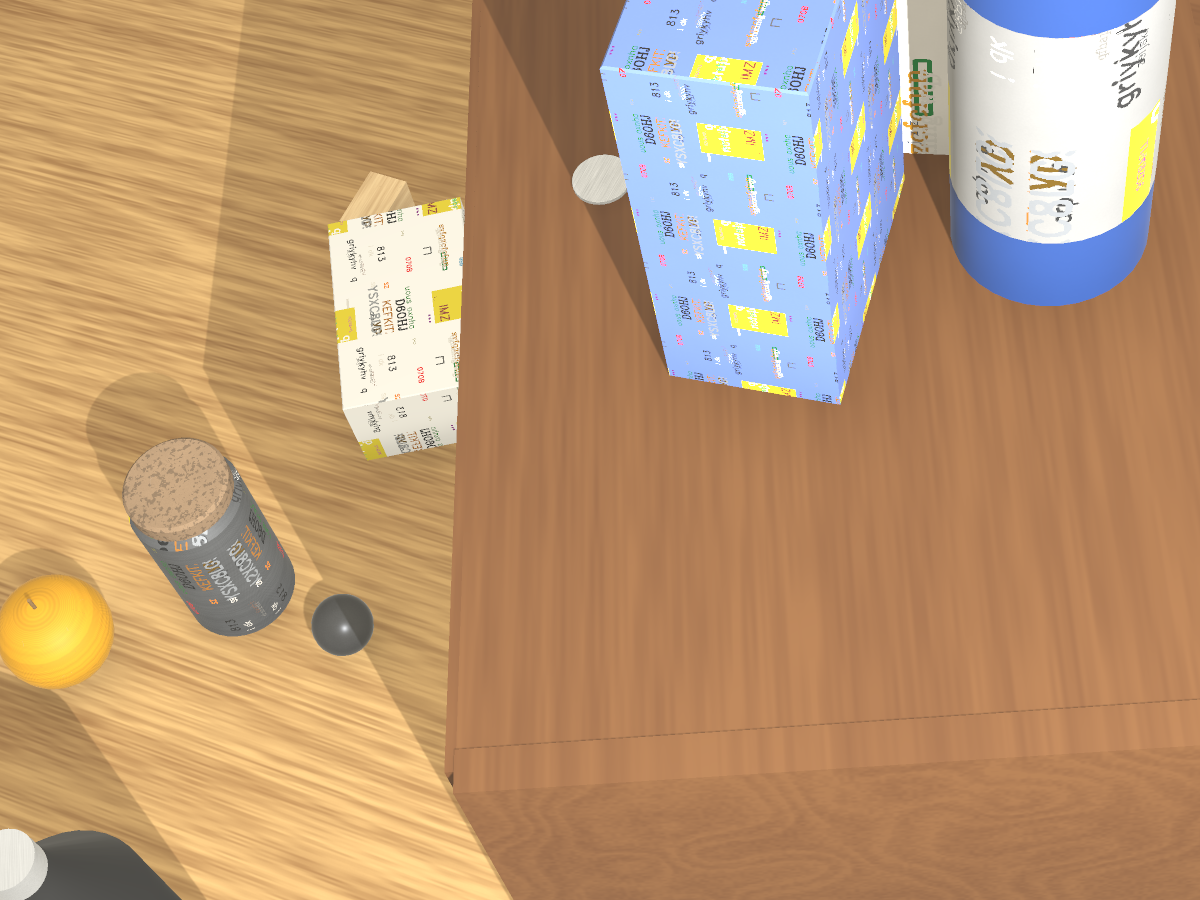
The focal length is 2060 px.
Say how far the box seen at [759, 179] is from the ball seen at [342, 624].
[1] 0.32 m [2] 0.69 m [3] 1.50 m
2
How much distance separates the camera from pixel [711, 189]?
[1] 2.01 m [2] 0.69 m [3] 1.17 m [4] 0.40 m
2
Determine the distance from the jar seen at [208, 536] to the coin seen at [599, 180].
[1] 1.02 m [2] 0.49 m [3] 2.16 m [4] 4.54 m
2
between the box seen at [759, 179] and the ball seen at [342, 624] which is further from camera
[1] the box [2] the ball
2
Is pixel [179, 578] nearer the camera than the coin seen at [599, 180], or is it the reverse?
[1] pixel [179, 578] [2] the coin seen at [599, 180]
2
